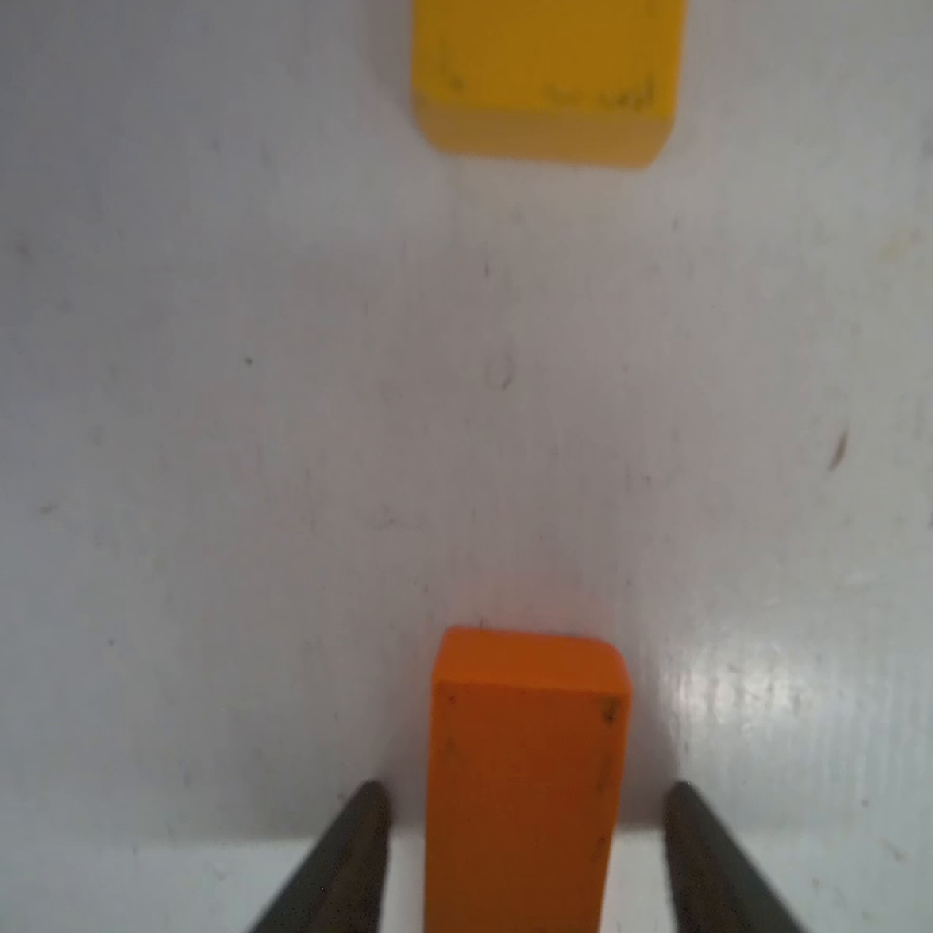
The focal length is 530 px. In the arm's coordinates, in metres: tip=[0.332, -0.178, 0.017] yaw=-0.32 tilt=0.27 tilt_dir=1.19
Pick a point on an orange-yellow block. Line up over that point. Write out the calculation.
Orange-yellow block: pixel (528, 695)
Going straight down, the gripper lands at: (498, 793)
Gap right in the picture ~ 0.004 m
Gap up in the picture ~ 0.030 m
Picture right, in the arm's axes = (cos(yaw), sin(yaw)) = (cos(-0.32), sin(-0.32)) = (0.949, -0.315)
Picture up, in the arm's axes = (-sin(yaw), cos(yaw)) = (0.315, 0.949)
Move = gap right * picture right + gap up * picture up = 0.004 * (0.949, -0.315) + 0.030 * (0.315, 0.949) = (0.013, 0.027) m
New position = tip + move = (0.332, -0.178) + (0.013, 0.027) = (0.345, -0.151) m
Length of the move = sqrt(0.013**2 + 0.027**2) = 0.030 m
Lined up before moving (within 0.02 m)? 0.030 >= 0.02, so no
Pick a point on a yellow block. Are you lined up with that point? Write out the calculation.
Yellow block: pixel (544, 67)
Going straight down, the gripper lands at: (498, 793)
Gap right in the picture ~ 0.005 m
Gap up in the picture ~ 0.100 m
Picture right, in the arm's axes = (cos(yaw), sin(yaw)) = (cos(-0.32), sin(-0.32)) = (0.949, -0.315)
Picture up, in the arm's axes = (-sin(yaw), cos(yaw)) = (0.315, 0.949)
Move = gap right * picture right + gap up * picture up = 0.005 * (0.949, -0.315) + 0.100 * (0.315, 0.949) = (0.036, 0.093) m
New position = tip + move = (0.332, -0.178) + (0.036, 0.093) = (0.368, -0.085) m
Length of the move = sqrt(0.036**2 + 0.093**2) = 0.100 m
Lined up (within 0.02 m)? 0.100 >= 0.02, so no
